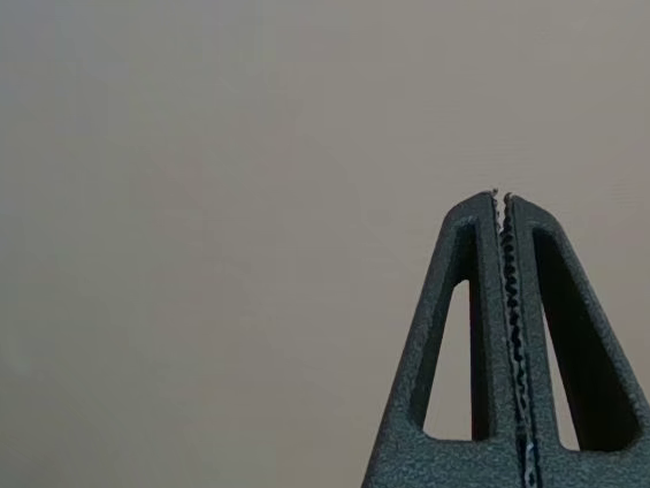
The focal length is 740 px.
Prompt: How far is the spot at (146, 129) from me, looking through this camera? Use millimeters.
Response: 555 mm

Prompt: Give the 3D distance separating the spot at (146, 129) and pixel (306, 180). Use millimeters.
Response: 119 mm

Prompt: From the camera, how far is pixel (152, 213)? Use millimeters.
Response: 582 mm

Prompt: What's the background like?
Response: Plain, blurry greyish-beige surface

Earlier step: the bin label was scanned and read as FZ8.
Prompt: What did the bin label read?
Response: The bin label read FZ8.

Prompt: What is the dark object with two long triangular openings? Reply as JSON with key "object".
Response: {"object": "robot gripper"}

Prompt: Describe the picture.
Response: A dark gripper with its two jagged-edged fingers close together points up at the lower right, in front of a plain greyish-beige background.

